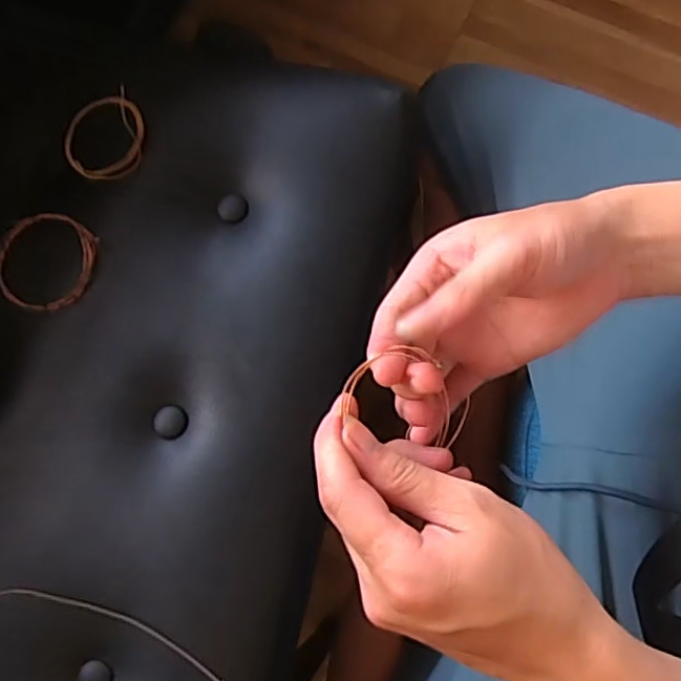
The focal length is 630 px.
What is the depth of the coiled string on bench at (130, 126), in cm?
42.3
